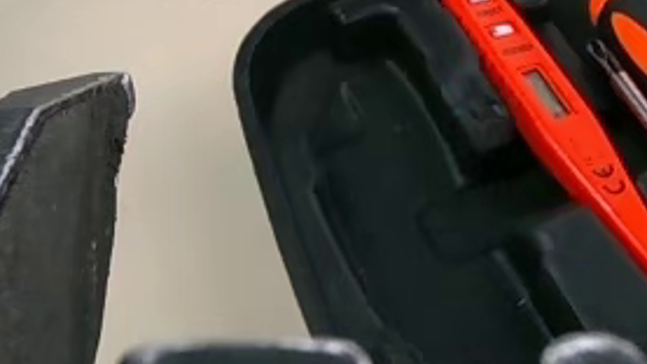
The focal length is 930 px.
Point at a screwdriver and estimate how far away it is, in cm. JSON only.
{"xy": [557, 122], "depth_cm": 23.3}
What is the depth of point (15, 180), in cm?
6.9
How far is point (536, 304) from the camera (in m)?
0.217
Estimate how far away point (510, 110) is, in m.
0.241
